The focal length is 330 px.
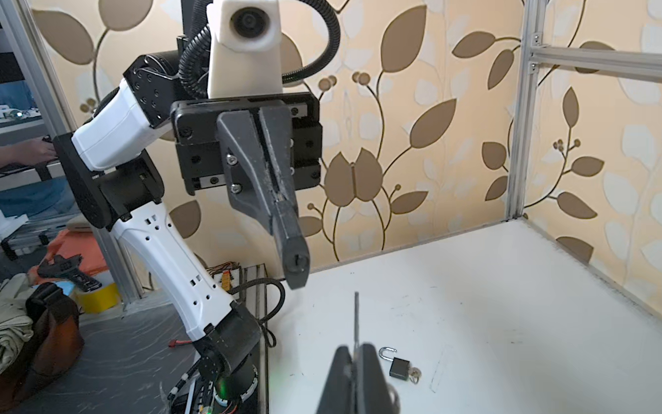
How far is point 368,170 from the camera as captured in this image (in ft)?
2.735

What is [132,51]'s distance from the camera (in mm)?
640

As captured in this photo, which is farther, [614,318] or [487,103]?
[487,103]

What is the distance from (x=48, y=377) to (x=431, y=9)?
0.998 meters

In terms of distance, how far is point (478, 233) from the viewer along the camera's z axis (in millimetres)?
878

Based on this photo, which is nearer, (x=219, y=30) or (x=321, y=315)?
(x=219, y=30)

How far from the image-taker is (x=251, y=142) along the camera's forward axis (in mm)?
204

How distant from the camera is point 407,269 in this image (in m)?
0.798

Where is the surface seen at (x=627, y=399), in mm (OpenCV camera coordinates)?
(442, 266, 489)

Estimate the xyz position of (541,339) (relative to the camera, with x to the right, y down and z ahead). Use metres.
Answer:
(0.379, 0.220, 0.592)

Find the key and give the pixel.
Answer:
(355,317)

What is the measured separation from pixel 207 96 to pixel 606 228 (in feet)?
2.705

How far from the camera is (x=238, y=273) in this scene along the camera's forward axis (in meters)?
0.833

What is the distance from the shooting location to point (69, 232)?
41.03 inches

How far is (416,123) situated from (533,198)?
39.8cm

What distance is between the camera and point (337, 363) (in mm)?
89

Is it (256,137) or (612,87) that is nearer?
(256,137)

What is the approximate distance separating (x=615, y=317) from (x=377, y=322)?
44.4 cm
